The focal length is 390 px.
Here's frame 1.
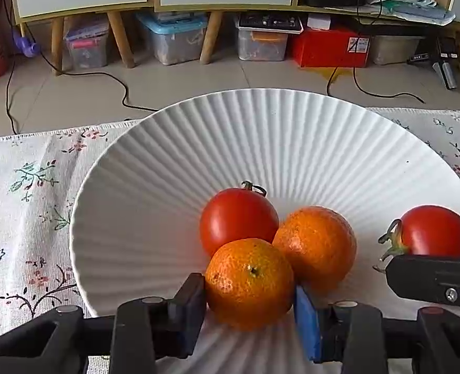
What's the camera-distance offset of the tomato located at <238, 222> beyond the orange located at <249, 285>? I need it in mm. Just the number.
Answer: 44
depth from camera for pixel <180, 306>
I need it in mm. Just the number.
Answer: 109
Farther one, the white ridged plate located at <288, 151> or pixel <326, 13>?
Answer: pixel <326, 13>
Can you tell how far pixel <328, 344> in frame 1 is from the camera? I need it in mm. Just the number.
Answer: 97
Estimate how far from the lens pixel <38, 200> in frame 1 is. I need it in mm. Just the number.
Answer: 230
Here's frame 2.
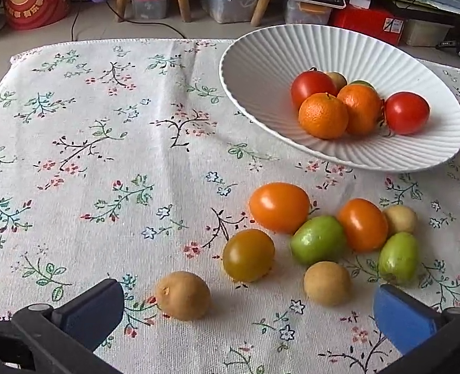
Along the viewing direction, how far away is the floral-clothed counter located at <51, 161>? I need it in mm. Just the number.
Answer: 272
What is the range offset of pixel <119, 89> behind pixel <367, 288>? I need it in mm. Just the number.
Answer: 119
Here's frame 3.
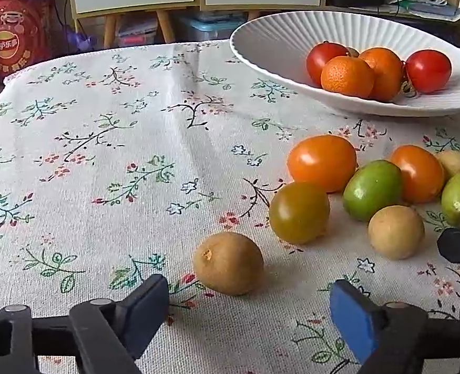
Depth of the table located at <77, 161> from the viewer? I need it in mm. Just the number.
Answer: 236
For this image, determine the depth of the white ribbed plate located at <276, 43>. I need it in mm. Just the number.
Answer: 318
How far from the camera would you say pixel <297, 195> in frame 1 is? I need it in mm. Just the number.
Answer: 234
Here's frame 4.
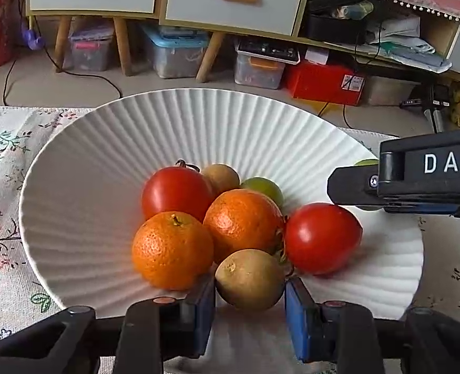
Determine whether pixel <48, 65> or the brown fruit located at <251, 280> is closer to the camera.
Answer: brown fruit located at <251, 280>
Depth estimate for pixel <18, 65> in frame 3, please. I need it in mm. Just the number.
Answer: 1110
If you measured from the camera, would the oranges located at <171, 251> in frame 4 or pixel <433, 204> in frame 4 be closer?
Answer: pixel <433, 204> in frame 4
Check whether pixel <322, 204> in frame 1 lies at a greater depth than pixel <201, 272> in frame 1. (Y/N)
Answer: Y
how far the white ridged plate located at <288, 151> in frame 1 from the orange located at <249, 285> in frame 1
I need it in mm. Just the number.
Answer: 125
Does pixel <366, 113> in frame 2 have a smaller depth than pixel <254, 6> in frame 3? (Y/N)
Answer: Y
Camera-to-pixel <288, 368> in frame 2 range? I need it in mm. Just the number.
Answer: 185
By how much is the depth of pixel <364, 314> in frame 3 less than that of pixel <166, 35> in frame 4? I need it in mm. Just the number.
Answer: 997
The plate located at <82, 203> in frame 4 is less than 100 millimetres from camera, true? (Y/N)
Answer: N
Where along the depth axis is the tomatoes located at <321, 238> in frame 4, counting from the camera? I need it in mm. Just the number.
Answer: 172
